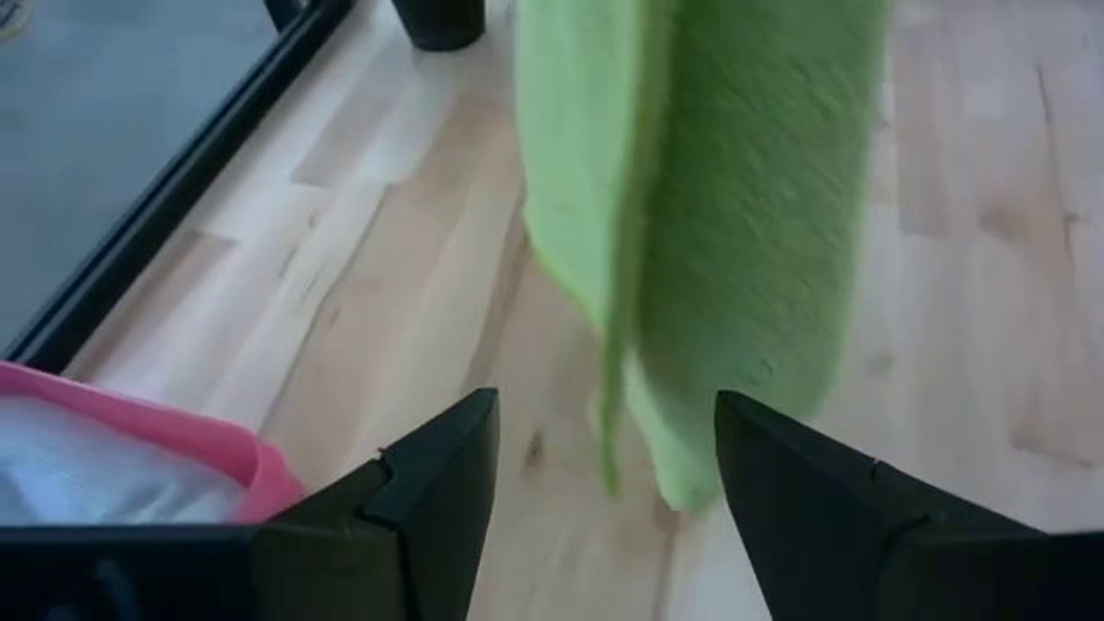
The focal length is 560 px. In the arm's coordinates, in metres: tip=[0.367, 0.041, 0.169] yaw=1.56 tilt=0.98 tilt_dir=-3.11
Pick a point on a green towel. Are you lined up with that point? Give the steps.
Green towel: at (725, 225)
Where the gripper would land if lowered vertically: (602, 577)
Error right in the picture ≈ 0.029 m
Error up in the picture ≈ 0.042 m
Picture right, in the arm's axes = (cos(yaw), sin(yaw)) = (cos(1.56), sin(1.56)) = (0.011, 1.000)
Picture up, in the arm's axes = (-sin(yaw), cos(yaw)) = (-1.000, 0.011)
Move = error right × picture right + error up × picture up = 0.029 × (0.011, 1.000) + 0.042 × (-1.000, 0.011) = (-0.042, 0.029) m
Target = tip + move = (0.367, 0.041) + (-0.042, 0.029) = (0.325, 0.070) m
Distance to move = √((-0.042)² + 0.029²) = 0.051 m
Lined up (within 0.02 m)? 0.051 ≥ 0.02, so no
